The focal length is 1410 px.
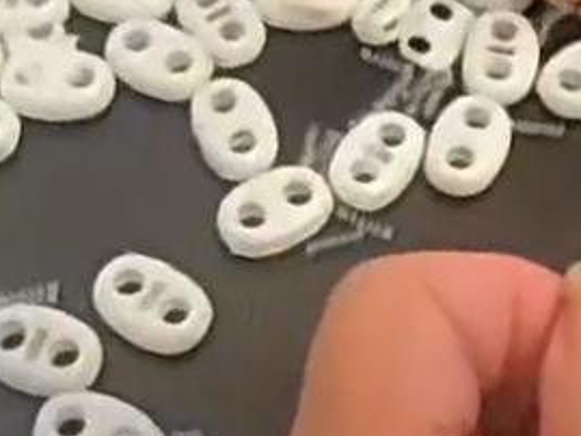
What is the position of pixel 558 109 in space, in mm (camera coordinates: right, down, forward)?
(55, -22, 285)

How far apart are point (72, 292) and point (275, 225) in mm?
39

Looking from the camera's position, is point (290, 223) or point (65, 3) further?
point (65, 3)

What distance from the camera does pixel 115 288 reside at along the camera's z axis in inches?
10.35

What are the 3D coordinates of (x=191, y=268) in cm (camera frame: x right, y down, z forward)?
(-1.9, 0.9, 26.7)

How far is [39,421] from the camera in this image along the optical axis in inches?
9.83

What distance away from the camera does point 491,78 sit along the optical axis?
0.287 meters

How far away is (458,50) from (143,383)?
0.317ft

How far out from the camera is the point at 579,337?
7.38 inches

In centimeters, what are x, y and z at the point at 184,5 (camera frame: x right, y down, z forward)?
(-2.2, -4.5, 29.6)

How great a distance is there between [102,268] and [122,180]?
2.2cm

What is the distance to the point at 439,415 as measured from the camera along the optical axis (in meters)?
0.180

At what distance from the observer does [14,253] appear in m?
0.269

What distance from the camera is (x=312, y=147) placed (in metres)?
0.283

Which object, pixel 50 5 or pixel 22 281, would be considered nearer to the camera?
pixel 22 281

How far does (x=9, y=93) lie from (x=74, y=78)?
0.013 m

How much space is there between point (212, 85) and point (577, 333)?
119 mm

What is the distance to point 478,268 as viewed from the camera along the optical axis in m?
0.198

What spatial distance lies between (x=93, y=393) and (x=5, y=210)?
0.044 metres

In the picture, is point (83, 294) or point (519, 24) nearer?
point (83, 294)

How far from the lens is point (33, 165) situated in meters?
0.280
